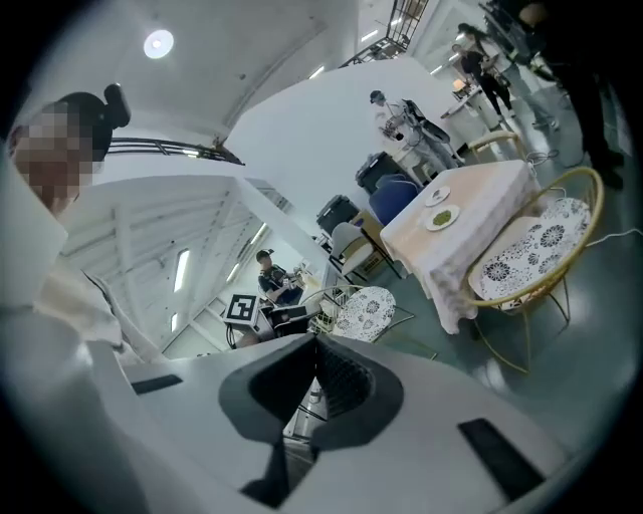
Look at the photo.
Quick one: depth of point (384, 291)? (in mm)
The depth is 813 mm.
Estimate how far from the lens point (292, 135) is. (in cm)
Its depth is about 225.5 cm.
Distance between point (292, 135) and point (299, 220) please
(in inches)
It comes to 63.2 in.
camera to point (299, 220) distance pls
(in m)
The depth is 2.898 m.
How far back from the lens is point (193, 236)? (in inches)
Close to 90.0 in.
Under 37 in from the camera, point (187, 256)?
no
